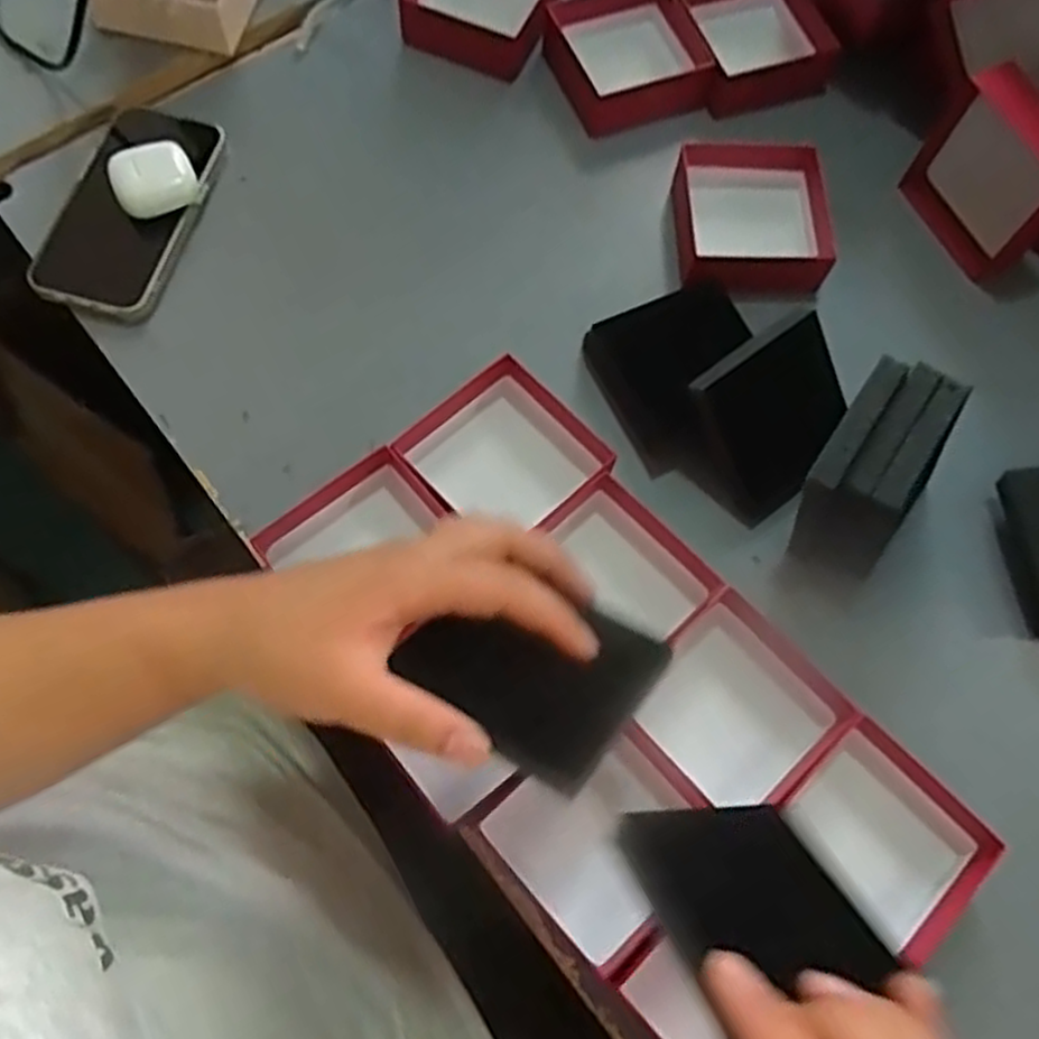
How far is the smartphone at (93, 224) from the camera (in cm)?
50.9
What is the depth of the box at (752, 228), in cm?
52.5
